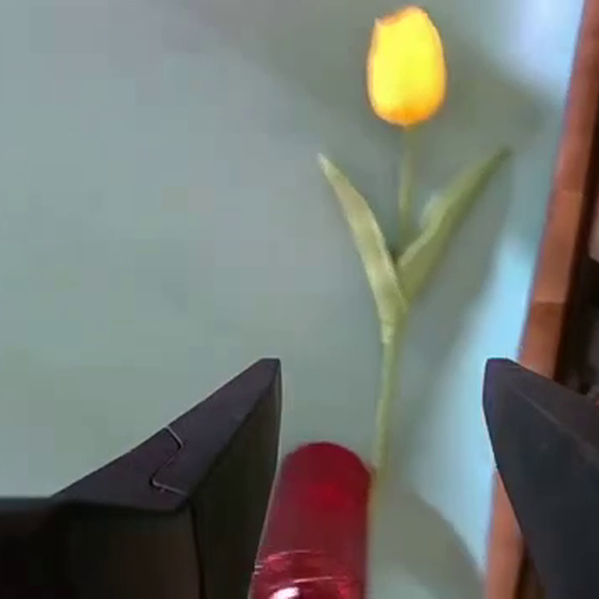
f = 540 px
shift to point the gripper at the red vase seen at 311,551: 27 mm left, then 154 mm down.
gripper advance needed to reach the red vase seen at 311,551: 106 mm.
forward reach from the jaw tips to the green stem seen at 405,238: 182 mm.
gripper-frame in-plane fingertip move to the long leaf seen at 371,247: 3 mm right, then 21 mm down.
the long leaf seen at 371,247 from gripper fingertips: 181 mm.
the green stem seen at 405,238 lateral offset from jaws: 20 mm right.
